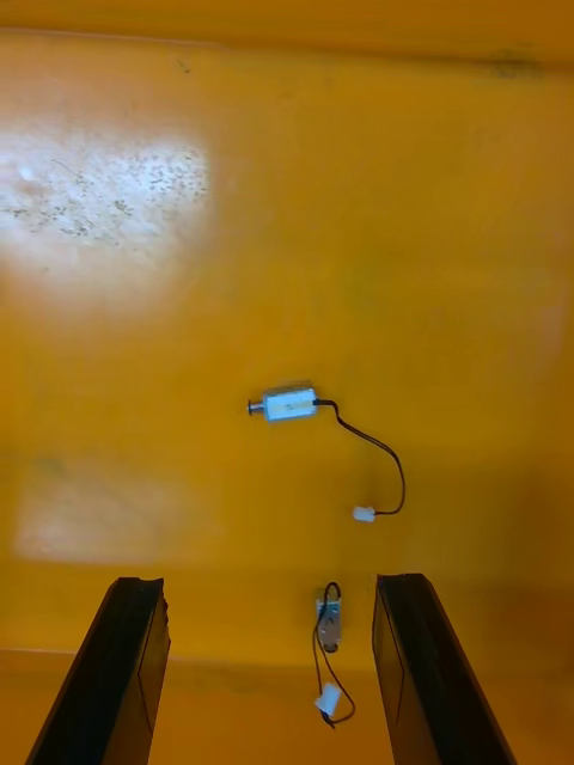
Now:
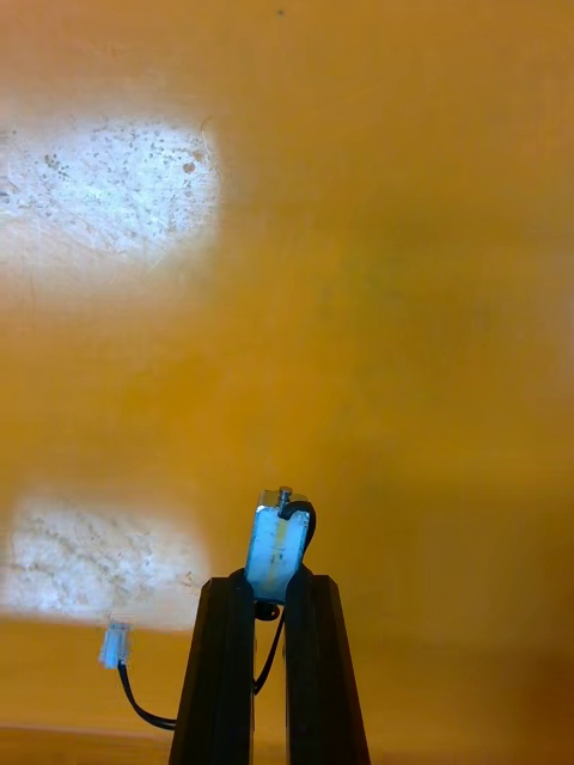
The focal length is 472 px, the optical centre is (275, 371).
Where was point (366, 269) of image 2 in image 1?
[357, 285]
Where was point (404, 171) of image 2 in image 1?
[385, 212]
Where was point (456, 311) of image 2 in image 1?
[426, 316]
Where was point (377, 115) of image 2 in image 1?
[364, 171]
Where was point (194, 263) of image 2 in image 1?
[227, 281]
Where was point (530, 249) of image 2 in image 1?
[481, 269]
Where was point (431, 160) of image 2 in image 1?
[405, 204]
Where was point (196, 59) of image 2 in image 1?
[230, 130]
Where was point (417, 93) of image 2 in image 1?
[394, 155]
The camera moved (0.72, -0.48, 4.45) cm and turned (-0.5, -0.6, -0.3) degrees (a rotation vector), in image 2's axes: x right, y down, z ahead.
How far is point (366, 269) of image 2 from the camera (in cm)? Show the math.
In image 1: (357, 285)
Lens distortion: small
Corrected for the turn = (357, 285) rotated by (0.5, 0.6, 0.3) degrees = (363, 281)
Parallax in y = 281 - 269 = 12 px
Pixels from centre = 281 - 371 = -90 px
Depth = (focal length * move down - pixels from centre * move ahead) / parallax = (472 * (-0.48) - (-90) * 4.45) / 12 = (-226.56 - (-400.5)) / 12 = 173.94 / 12 = 14.5 cm
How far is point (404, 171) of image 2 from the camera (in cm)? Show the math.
In image 1: (385, 212)
Lens distortion: small
Corrected for the turn = (385, 212) rotated by (0.5, 0.6, 0.3) degrees = (391, 208)
Parallax in y = 208 - 171 = 37 px
Pixels from centre = 208 - 371 = -163 px
Depth = (focal length * move down - pixels from centre * move ahead) / parallax = (472 * (-0.48) - (-163) * 4.45) / 37 = (-226.56 - (-725.35)) / 37 = 498.79 / 37 = 13.5 cm
